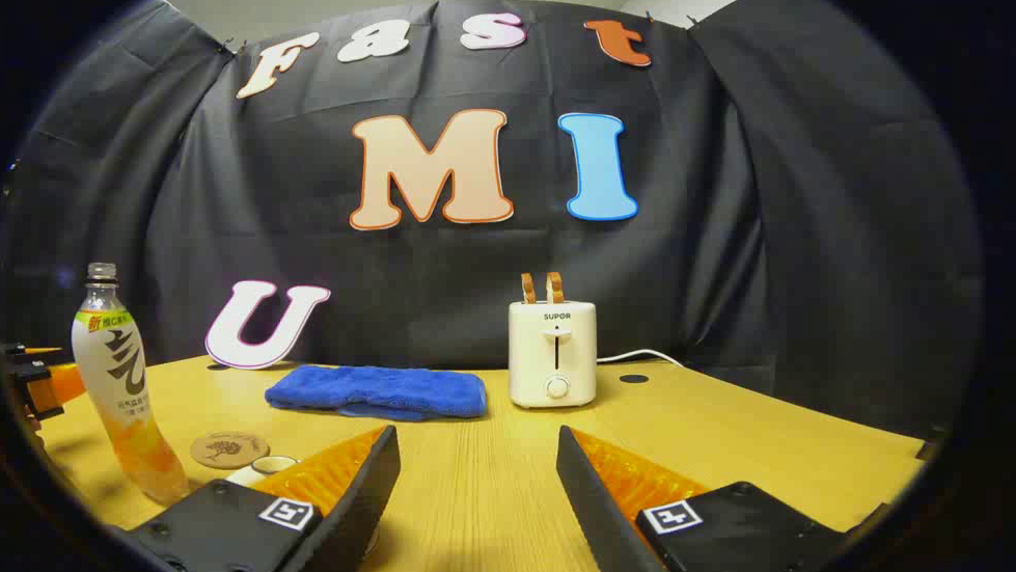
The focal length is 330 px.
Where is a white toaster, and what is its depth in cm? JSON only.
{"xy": [550, 328], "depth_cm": 44.6}
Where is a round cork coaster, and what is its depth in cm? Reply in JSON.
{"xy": [245, 447], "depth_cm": 25.4}
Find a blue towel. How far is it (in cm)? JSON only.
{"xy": [356, 390], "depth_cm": 42.5}
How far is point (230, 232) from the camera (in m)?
0.744
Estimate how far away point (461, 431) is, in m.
0.384
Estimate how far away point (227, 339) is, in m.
0.611
